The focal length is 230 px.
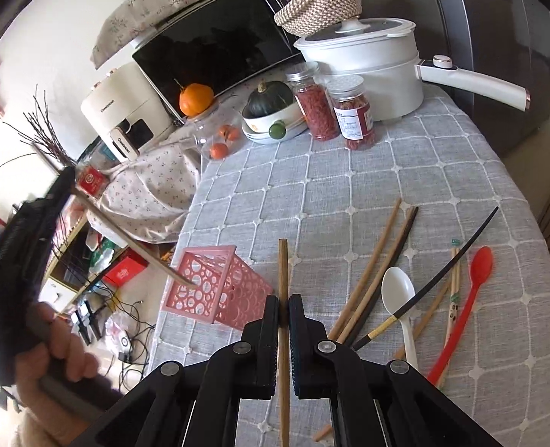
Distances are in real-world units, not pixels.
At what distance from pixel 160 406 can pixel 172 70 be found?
61.7 centimetres

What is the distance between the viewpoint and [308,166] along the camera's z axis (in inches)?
15.27

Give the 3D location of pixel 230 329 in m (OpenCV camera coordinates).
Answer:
(-0.058, 0.135, 0.276)

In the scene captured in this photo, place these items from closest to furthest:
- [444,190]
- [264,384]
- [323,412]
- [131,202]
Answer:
[264,384] < [323,412] < [444,190] < [131,202]

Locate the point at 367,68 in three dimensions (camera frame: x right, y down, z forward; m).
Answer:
(0.139, -0.245, 0.287)

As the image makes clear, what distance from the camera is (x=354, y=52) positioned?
0.885 feet

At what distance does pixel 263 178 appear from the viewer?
42.0cm

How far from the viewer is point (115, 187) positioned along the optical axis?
0.622 m

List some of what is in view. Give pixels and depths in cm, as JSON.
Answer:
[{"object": "black chopstick", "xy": [446, 267], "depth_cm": 19.2}, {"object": "white spoon", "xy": [399, 294], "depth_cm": 20.5}, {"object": "red spoon", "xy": [469, 298], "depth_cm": 16.2}, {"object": "white electric pot", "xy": [363, 70], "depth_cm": 29.1}, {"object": "grey checked tablecloth", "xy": [359, 172], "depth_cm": 33.3}, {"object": "dark squash", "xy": [271, 109], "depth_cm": 42.5}]

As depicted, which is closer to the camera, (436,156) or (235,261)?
(235,261)

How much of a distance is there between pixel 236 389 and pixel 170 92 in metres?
0.614

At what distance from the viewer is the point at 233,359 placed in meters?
0.072

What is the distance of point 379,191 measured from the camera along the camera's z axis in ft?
0.979

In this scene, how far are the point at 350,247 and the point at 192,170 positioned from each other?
1.736 feet

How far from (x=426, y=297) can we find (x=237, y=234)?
0.926 feet

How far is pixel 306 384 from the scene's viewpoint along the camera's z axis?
6.3cm

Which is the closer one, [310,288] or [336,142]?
[310,288]

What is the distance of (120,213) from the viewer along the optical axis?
0.651m
